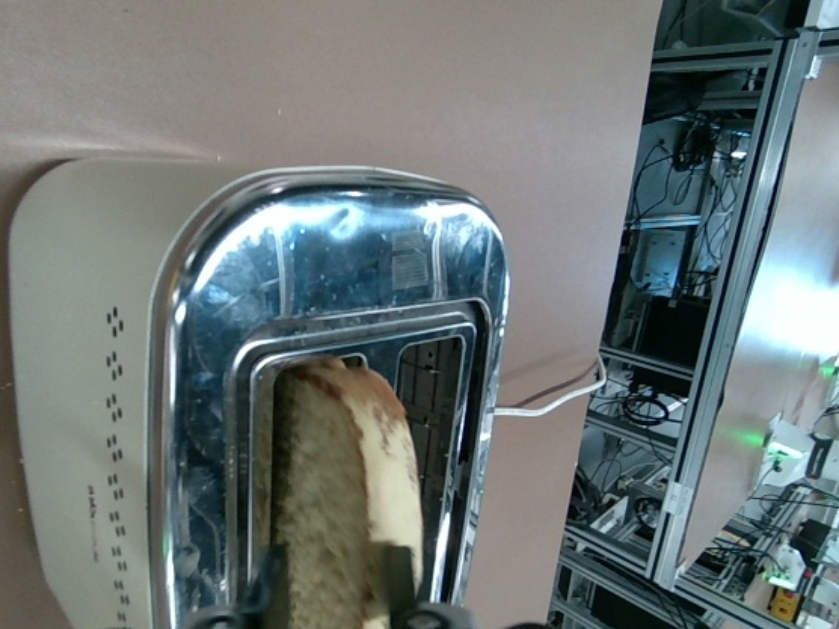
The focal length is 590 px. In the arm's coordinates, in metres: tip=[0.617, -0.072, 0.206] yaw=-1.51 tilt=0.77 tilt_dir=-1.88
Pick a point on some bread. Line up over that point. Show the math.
Bread: pixel (343, 527)
Spot straight below the gripper: (337, 576)
Offset right in the picture ≈ 0.004 m
Offset up in the picture ≈ 0.014 m
Picture right, in the arm's axes = (cos(yaw), sin(yaw)) = (cos(-1.51), sin(-1.51)) = (0.061, -0.998)
Picture up, in the arm's axes = (-sin(yaw), cos(yaw)) = (0.998, 0.061)
Move = offset right × picture right + offset up × picture up = 0.004 × (0.061, -0.998) + 0.014 × (0.998, 0.061) = (0.014, -0.003) m
Target = tip + move = (0.617, -0.072) + (0.014, -0.003) = (0.631, -0.075) m
Distance to move = √(0.014² + (-0.003)²) = 0.014 m
Lined up to begin with (within 0.02 m)? 0.014 < 0.02, so yes
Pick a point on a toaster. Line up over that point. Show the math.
Toaster: pixel (116, 409)
Spot straight below the gripper: (337, 576)
Offset right in the picture ≈ -0.032 m
Offset up in the picture ≈ 0.041 m
Picture right, in the arm's axes = (cos(yaw), sin(yaw)) = (cos(-1.51), sin(-1.51)) = (0.061, -0.998)
Picture up, in the arm's axes = (-sin(yaw), cos(yaw)) = (0.998, 0.061)
Move = offset right × picture right + offset up × picture up = -0.032 × (0.061, -0.998) + 0.041 × (0.998, 0.061) = (0.039, 0.034) m
Target = tip + move = (0.617, -0.072) + (0.039, 0.034) = (0.656, -0.038) m
Distance to move = √(0.039² + 0.034²) = 0.052 m
Lined up to begin with (within 0.02 m)? 0.052 ≥ 0.02, so no
